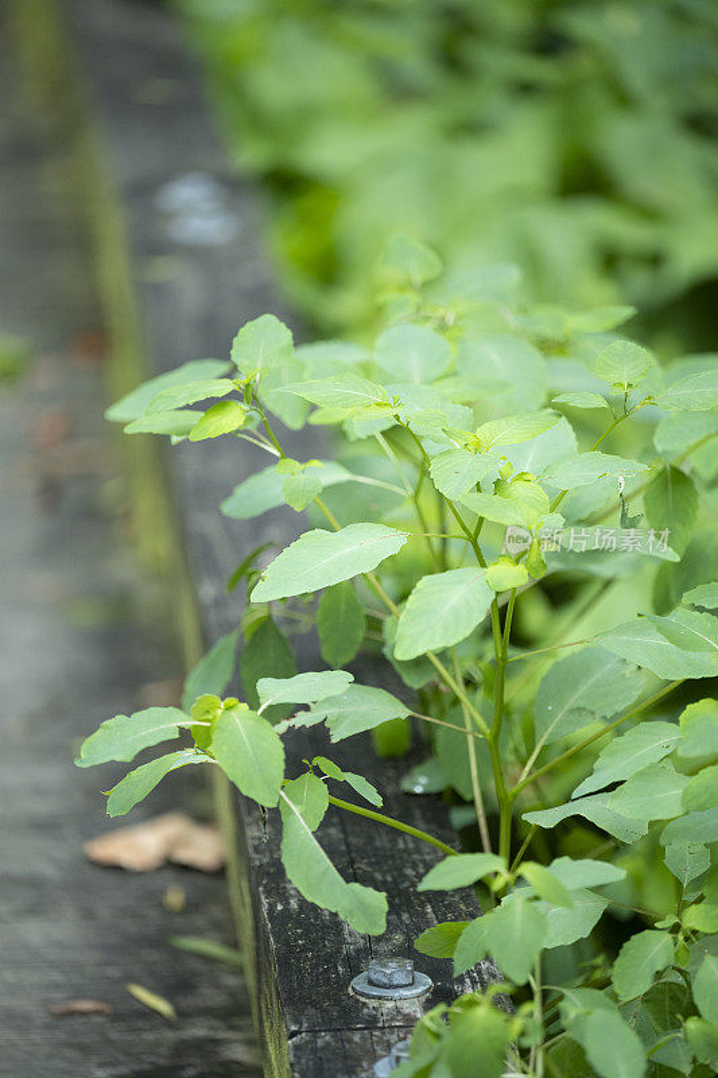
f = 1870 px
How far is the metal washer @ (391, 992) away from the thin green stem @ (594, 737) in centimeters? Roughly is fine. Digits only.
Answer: 17
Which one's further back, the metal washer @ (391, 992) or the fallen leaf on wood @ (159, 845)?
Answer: fallen leaf on wood
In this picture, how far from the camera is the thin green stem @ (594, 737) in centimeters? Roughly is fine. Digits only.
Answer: 97
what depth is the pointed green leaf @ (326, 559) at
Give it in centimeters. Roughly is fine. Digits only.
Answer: 88
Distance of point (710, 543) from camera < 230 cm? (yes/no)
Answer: Yes
